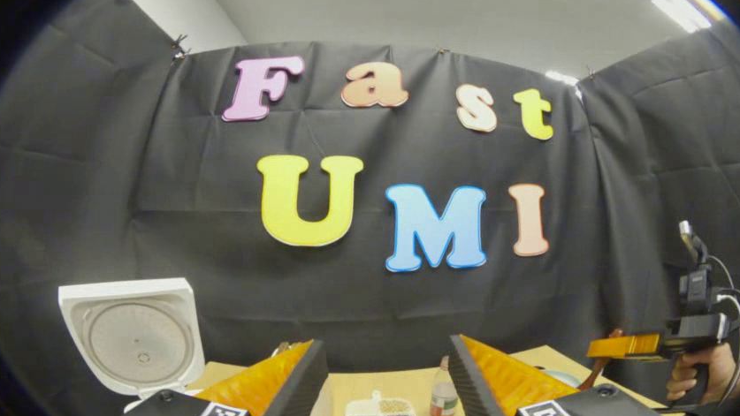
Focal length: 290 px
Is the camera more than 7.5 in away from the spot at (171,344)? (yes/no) Yes.
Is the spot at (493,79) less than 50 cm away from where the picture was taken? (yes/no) No.
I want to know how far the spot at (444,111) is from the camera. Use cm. 104.8 cm.
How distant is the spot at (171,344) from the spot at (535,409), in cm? 56.7 cm.
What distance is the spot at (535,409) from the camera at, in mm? 58 mm.
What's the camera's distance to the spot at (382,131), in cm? 102.3 cm.
